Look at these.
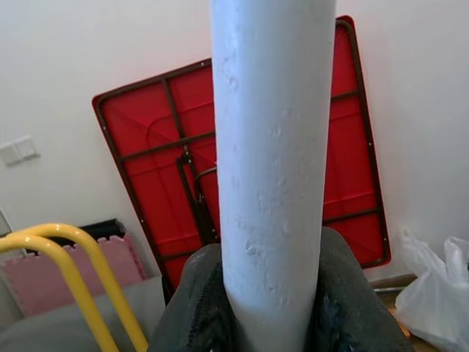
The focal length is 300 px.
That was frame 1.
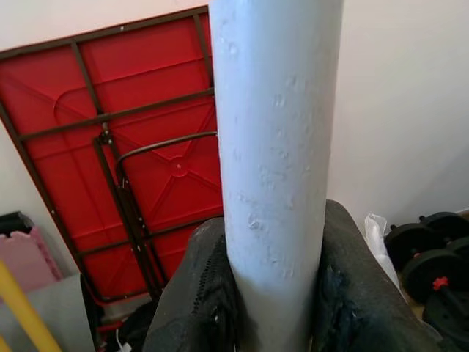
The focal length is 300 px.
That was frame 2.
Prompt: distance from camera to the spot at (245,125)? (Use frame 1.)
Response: About 2.3 inches.

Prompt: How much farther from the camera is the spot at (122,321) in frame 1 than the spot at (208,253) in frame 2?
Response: 32.5 inches.

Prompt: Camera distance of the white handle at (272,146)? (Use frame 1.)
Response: About 2.3 inches.

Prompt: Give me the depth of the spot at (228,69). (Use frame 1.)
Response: About 2.4 inches.

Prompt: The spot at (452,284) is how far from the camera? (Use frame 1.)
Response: About 34.7 inches.

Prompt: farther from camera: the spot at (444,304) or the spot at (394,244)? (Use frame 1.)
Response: The spot at (394,244).

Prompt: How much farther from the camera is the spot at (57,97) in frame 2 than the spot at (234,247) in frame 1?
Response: 30.3 inches.

